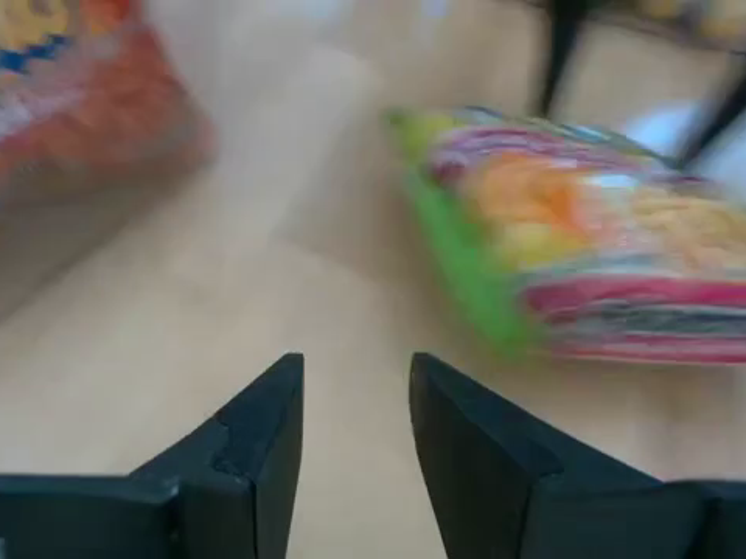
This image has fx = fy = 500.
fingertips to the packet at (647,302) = 79 mm
